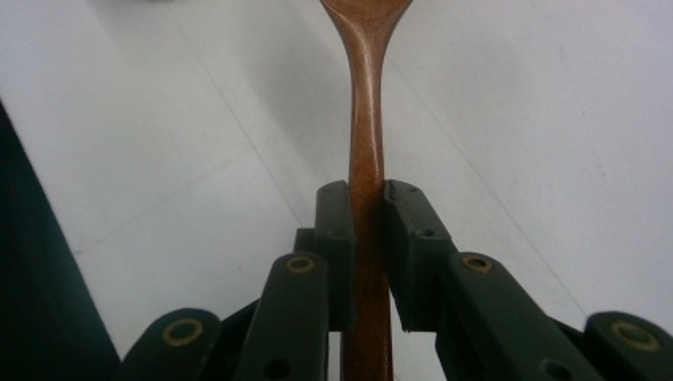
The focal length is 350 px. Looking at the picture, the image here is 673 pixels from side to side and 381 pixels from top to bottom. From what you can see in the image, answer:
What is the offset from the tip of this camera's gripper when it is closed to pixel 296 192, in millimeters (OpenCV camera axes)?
(-30, -5, 71)

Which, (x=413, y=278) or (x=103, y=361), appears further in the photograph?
(x=103, y=361)

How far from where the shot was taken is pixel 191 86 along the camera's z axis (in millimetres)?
197

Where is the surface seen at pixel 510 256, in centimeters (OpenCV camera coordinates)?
(8.9, 3.4, 17.5)

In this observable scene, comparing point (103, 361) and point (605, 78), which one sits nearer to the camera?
point (103, 361)

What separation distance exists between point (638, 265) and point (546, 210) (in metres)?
0.052

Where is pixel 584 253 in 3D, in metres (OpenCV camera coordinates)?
(0.127, 0.032, 0.175)

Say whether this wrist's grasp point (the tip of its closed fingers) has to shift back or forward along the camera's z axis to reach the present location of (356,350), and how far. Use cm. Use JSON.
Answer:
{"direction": "back", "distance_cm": 2.5}

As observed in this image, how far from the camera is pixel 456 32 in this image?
202mm

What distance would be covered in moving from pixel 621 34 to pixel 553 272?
147 mm

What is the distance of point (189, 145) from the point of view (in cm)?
19.0

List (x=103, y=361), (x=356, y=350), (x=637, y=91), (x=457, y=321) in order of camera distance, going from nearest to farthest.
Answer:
(x=457, y=321) → (x=356, y=350) → (x=103, y=361) → (x=637, y=91)

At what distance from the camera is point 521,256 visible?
0.175 metres

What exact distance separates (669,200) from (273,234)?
0.207 metres

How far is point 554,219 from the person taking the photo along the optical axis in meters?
0.178

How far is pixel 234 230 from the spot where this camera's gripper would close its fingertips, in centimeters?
9.2

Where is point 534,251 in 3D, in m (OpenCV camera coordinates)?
(0.101, 0.031, 0.175)

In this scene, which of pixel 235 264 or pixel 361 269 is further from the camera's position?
pixel 235 264

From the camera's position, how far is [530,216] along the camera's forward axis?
0.179 meters

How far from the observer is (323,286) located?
6.3 cm

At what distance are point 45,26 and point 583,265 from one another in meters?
0.332

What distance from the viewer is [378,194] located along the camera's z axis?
9.6 centimetres

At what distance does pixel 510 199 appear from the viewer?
0.593 ft

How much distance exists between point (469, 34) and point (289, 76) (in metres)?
0.108

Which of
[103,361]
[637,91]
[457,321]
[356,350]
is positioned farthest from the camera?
[637,91]

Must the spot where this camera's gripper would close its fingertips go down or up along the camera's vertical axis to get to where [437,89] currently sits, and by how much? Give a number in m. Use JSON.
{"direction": "up", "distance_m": 0.063}
